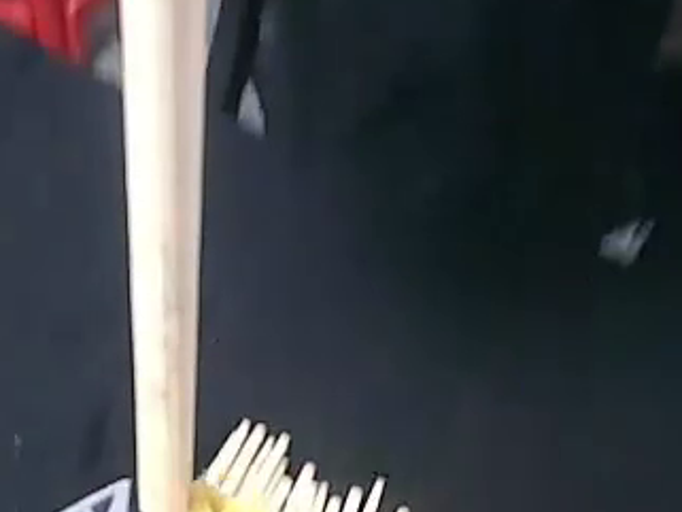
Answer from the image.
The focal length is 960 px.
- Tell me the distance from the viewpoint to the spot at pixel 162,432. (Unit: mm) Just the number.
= 116
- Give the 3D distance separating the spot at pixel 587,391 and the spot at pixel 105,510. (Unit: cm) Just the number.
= 37.1
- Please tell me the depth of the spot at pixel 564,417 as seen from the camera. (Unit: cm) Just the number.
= 44.9
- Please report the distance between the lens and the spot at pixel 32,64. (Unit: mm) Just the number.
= 550
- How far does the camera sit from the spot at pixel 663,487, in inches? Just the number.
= 17.1
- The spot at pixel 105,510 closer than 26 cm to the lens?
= yep
